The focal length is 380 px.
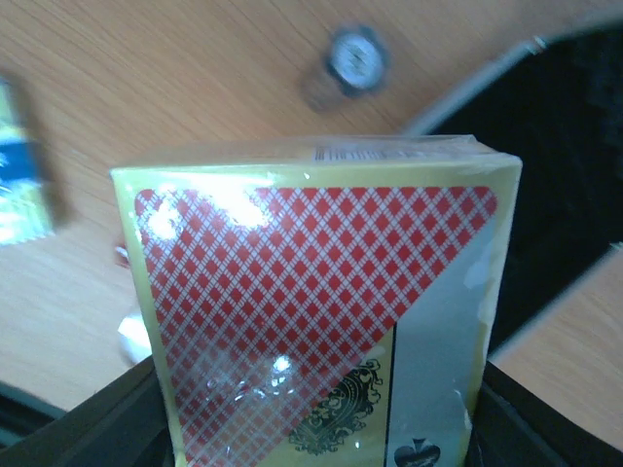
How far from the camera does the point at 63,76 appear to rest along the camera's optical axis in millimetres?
231

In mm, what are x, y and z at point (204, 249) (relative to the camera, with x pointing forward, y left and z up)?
(63, 18, -3)

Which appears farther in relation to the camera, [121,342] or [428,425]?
[121,342]

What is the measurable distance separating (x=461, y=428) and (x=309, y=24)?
10.53 inches

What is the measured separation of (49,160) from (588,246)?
430 millimetres

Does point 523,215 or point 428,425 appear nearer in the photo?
point 428,425

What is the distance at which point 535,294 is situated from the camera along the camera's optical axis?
337mm

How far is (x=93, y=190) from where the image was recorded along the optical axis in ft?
0.811

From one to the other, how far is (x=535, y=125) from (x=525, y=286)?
0.452 ft

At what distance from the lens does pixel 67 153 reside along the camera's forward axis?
0.785 ft

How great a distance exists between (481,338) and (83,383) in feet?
0.953

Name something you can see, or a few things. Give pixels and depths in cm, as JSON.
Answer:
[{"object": "red card deck", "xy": [321, 292], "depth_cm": 6.5}]

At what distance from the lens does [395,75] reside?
290mm

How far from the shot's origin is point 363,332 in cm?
6.8

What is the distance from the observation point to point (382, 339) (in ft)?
0.225

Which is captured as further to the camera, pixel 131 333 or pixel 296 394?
pixel 131 333

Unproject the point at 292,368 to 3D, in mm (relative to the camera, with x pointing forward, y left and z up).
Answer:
(71, 4, -25)

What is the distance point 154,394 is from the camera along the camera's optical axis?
0.074 m
